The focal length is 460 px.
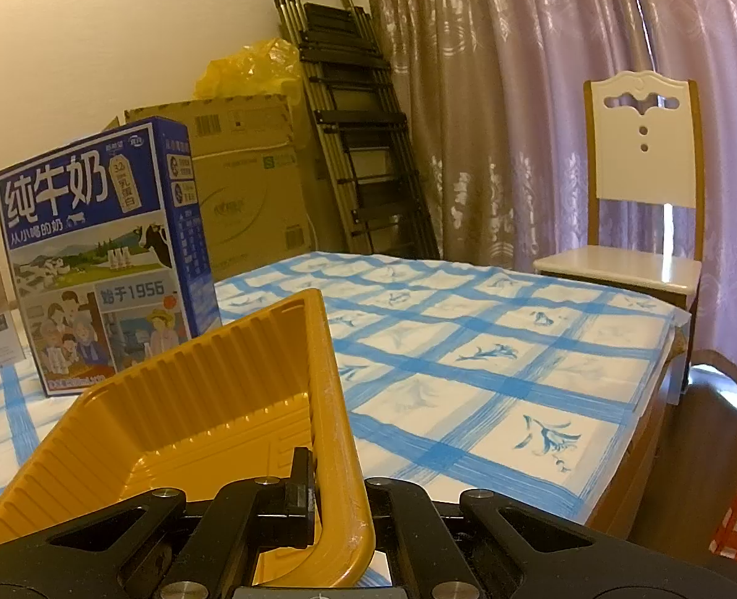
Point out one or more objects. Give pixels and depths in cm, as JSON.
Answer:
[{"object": "blue milk carton", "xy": [104, 256], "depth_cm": 40.9}, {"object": "blue-checked white cloth", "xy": [475, 366], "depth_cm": 41.9}, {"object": "orange tray", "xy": [172, 428], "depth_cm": 29.3}, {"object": "white chair", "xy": [642, 182], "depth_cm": 112.6}]

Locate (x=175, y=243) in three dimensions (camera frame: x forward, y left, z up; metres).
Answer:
(0.412, 0.182, 0.057)

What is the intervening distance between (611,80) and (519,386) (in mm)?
1208

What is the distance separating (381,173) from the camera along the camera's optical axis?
173.2cm

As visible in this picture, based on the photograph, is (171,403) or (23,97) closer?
(171,403)

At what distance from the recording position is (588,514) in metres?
0.218

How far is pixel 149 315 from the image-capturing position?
0.427 m

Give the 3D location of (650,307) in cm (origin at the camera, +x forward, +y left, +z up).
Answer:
(50.6, -35.7, -0.1)

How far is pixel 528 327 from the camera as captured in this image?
492mm

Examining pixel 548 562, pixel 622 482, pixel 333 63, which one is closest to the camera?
pixel 548 562

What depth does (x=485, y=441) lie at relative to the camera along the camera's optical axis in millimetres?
299

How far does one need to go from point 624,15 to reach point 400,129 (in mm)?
1003

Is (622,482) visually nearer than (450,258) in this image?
Yes

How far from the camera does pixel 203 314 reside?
0.454 m

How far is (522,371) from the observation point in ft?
1.299

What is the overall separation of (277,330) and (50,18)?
4.630 ft

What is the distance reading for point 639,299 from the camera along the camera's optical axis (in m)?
0.535

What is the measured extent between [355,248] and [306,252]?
519 millimetres
